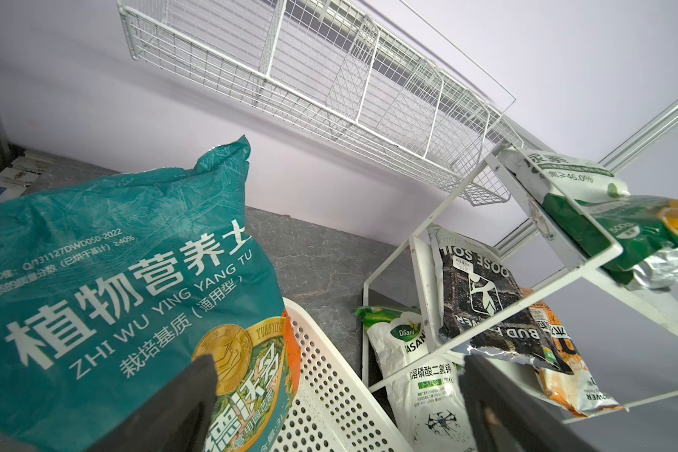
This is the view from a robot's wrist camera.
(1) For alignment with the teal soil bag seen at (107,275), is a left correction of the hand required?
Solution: yes
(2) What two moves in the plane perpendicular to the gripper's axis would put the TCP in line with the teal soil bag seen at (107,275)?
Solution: Move the gripper 15.8 cm left and 2.1 cm down.
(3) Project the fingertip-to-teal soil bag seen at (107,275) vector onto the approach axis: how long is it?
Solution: Close to 8.0 cm.
